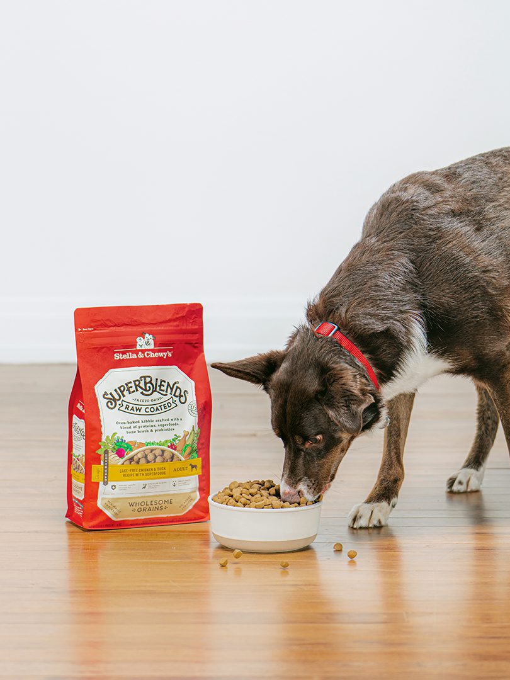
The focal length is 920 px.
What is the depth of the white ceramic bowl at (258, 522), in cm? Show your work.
Edge pixels: (209, 524), (319, 528)
Actual size ~ 28.4 cm
Size in the image = sqrt((319 - 209)**2 + (528 - 524)**2) = 110 px
Distance from the camera = focal length * actual size / size in the image = 920 * 28.4 / 110 = 237.5 cm
